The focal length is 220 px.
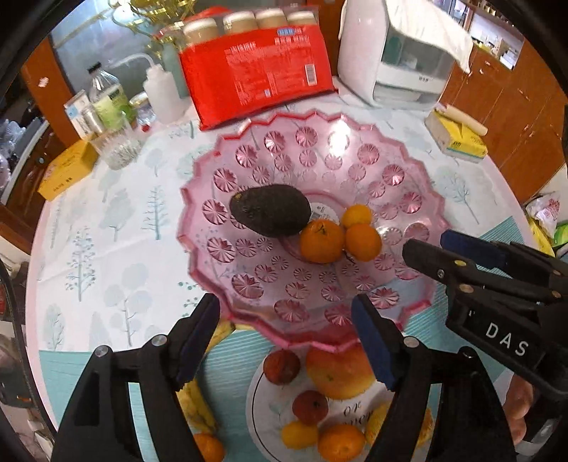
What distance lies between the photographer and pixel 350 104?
0.377 meters

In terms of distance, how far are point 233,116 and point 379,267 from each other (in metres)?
0.315

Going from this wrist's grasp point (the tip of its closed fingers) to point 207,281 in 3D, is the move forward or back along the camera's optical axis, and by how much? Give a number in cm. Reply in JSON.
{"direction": "forward", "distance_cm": 2.6}

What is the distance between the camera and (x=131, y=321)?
0.662 ft

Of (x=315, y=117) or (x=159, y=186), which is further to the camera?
(x=159, y=186)

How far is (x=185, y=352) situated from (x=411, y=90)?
550 millimetres

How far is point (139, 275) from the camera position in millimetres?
226

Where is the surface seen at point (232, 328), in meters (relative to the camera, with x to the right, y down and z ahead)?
(-0.047, 0.082, 0.190)

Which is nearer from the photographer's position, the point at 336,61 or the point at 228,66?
the point at 228,66

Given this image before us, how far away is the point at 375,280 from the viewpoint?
199mm

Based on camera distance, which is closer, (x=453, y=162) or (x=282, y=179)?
(x=282, y=179)

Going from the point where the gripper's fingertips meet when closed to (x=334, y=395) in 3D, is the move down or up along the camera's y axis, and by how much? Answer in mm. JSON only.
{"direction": "down", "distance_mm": 95}

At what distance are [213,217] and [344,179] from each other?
0.170 meters

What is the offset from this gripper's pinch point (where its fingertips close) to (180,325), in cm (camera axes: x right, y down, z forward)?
(-4.5, 0.2, -4.7)

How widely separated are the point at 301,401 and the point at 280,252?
0.154m

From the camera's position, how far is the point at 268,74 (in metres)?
0.288

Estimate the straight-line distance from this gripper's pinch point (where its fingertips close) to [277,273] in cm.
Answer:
8.1

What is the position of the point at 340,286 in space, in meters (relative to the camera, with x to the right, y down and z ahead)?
(0.056, 0.044, 0.204)

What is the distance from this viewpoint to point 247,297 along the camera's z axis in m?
0.167

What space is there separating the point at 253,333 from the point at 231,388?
2.56 inches

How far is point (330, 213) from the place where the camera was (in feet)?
0.847

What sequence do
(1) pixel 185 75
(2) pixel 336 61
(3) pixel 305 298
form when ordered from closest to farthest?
(3) pixel 305 298 → (1) pixel 185 75 → (2) pixel 336 61

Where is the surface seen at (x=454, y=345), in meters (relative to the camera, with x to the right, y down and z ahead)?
(0.217, 0.132, 0.188)

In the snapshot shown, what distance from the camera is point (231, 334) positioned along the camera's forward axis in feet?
0.666

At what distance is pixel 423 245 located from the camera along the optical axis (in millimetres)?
114

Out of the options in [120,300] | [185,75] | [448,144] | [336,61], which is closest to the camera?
[120,300]

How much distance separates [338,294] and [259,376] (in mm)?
113
